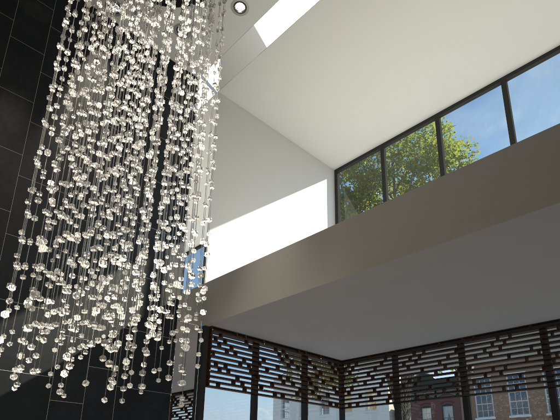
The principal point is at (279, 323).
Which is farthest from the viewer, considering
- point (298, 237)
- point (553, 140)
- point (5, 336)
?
point (298, 237)

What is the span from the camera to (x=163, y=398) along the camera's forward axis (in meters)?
4.57

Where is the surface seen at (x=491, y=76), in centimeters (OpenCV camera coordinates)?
(256, -299, 571)

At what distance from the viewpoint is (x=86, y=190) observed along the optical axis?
3.38 meters

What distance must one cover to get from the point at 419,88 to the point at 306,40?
159cm

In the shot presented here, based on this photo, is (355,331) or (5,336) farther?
(355,331)

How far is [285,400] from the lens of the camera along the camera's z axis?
5.63m

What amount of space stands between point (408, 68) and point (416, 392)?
3.87m

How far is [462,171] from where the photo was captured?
10.4 feet

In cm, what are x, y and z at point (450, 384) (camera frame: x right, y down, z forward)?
(193, 70, 535)

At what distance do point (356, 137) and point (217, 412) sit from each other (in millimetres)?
4412

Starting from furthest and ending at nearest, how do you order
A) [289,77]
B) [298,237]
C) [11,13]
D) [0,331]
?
[298,237] > [289,77] > [11,13] > [0,331]

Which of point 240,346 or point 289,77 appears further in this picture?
point 289,77

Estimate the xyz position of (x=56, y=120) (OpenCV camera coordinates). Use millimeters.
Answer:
(-2085, -1888, 4391)

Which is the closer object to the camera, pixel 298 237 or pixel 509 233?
pixel 509 233

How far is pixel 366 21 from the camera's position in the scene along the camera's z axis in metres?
5.05

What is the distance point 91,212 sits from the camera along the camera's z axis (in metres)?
2.98

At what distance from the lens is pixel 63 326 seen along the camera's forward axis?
3.09m

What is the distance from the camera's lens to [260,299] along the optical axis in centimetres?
444

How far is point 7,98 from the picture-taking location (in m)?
4.12

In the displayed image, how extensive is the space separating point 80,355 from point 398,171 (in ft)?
16.7

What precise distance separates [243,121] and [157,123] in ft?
11.0

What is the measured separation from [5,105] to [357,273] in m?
3.37
